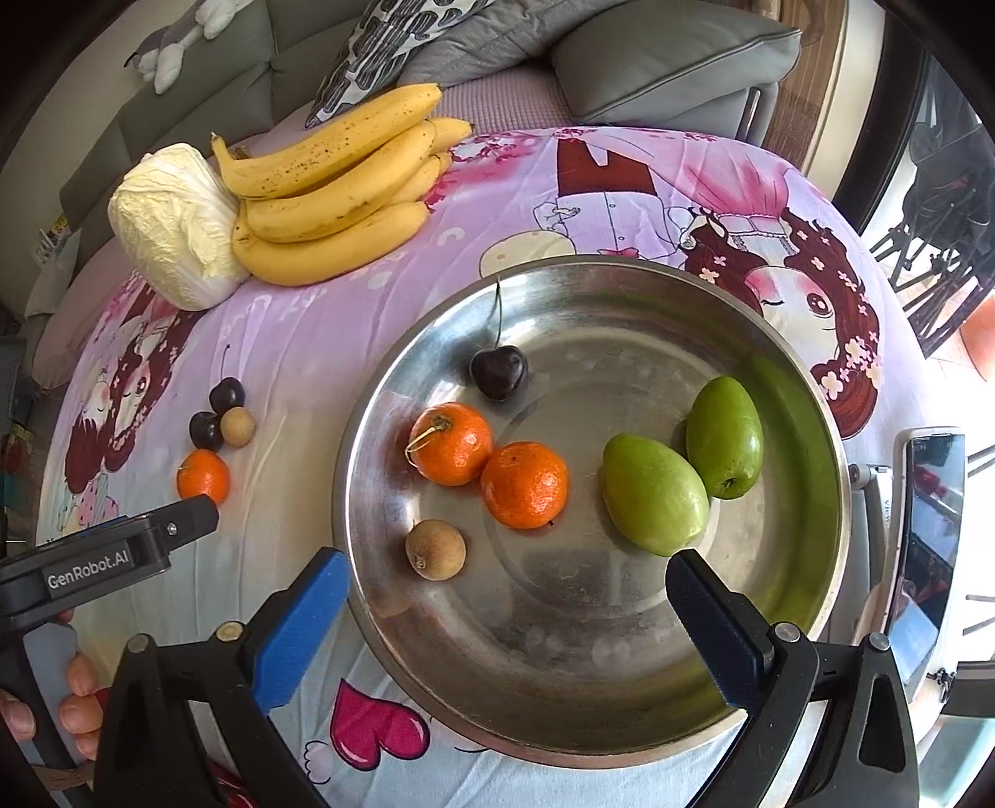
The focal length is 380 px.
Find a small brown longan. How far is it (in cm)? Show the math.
Pixel: (433, 545)
Endpoints: (413, 527), (458, 572)
Span in pixels = sqrt((458 - 413)^2 + (572 - 527)^2) = 64 px
Actual span: about 2.7 cm
Depth = focal length * actual span / span in pixels = 380 * 2.7 / 64 = 16.0 cm
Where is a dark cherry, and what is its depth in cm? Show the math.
Pixel: (499, 371)
Endpoints: (478, 389), (519, 349)
Span in pixels = sqrt((519 - 478)^2 + (389 - 349)^2) = 57 px
Actual span: about 2.8 cm
Depth = focal length * actual span / span in pixels = 380 * 2.8 / 57 = 18.7 cm
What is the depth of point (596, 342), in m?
0.199
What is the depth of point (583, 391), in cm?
19.2
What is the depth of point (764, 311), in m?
0.185
